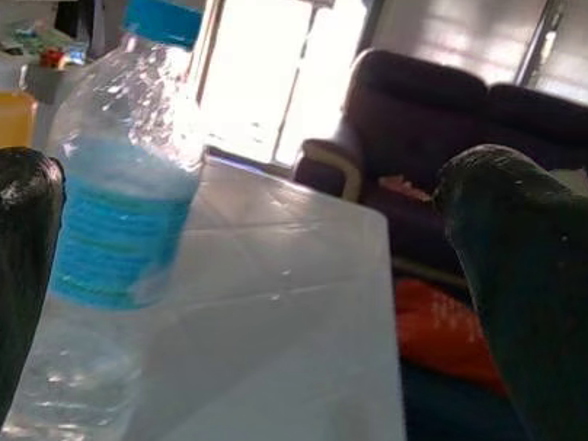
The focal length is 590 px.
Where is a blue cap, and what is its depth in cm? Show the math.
Location: (159, 21)
Endpoints: (126, 8), (198, 34)
Size in pixels = √((198 − 126)² + (34 − 8)²) = 77 px
Physical size ≈ 3.0 cm
Distance from the camera = focal length × physical size / size in pixels = 590 × 3.0 / 77 = 23.0 cm
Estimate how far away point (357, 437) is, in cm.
31.2
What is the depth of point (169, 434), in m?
0.27
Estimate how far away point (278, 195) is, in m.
0.67
